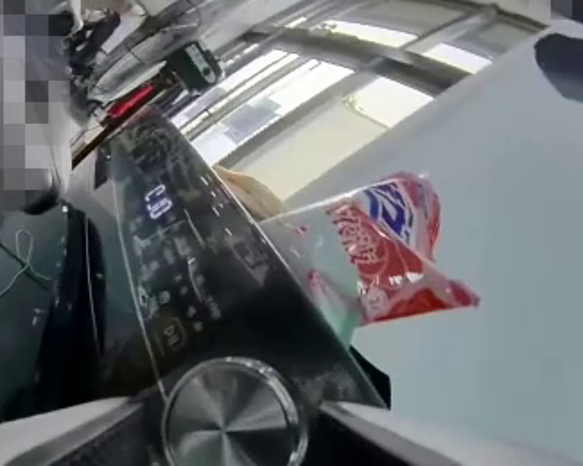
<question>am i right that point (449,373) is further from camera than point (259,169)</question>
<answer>no</answer>
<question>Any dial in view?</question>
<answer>yes</answer>
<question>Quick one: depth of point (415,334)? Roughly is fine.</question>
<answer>0.80 meters</answer>
